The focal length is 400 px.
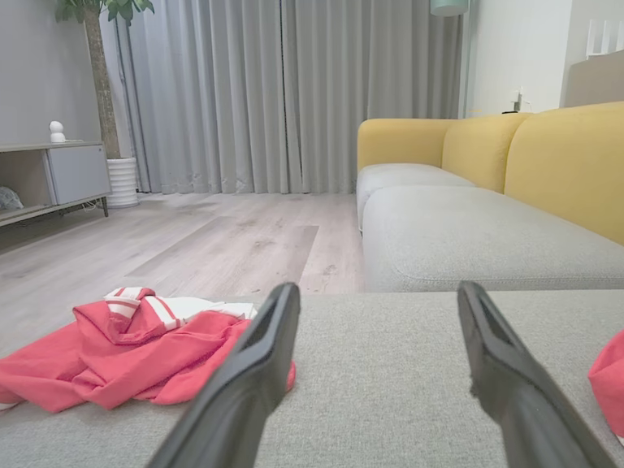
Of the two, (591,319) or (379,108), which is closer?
(591,319)

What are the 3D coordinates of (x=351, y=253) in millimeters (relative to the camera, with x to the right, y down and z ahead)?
(196, 94, 1964)

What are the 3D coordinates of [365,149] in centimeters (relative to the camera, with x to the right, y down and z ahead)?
(40.0, -63.1, 299.0)

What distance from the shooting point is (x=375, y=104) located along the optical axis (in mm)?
3691

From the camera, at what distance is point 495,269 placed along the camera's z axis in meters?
0.687

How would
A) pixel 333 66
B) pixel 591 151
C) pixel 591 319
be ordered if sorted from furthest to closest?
pixel 333 66
pixel 591 151
pixel 591 319

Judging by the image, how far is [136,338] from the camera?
36.5cm

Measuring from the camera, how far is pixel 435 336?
0.383 metres

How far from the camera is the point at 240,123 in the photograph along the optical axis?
3.827m

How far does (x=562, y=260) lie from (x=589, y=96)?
4.111ft

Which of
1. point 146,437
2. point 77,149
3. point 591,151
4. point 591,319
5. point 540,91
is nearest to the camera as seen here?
point 146,437

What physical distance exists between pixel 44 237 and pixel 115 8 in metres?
1.615

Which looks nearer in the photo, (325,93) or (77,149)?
(77,149)

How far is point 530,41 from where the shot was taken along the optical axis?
2.062 m

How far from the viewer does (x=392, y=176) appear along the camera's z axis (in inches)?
79.70

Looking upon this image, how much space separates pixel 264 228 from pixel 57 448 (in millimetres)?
2254

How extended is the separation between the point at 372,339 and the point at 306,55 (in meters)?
3.663

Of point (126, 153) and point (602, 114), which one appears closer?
point (602, 114)

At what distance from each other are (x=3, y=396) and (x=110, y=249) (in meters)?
1.999

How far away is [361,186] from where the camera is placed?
7.563 feet

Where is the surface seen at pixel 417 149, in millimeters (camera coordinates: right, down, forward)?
(769, -624, 2883)

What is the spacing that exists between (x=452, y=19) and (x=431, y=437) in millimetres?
3988

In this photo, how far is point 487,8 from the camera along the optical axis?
2837 millimetres
